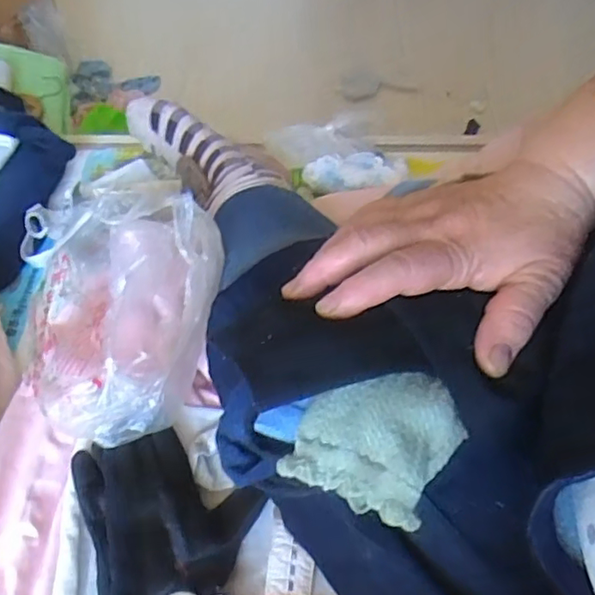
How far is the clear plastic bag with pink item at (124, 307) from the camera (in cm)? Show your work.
Opposite edges: (122, 170), (120, 443)
Actual size ≈ 26.5 cm
Size in the image = √((122 - 120)² + (443 - 170)²) = 273 px
Focal length ≈ 590 px
Depth = focal length × actual size / size in the image = 590 × 26.5 / 273 = 57.3 cm
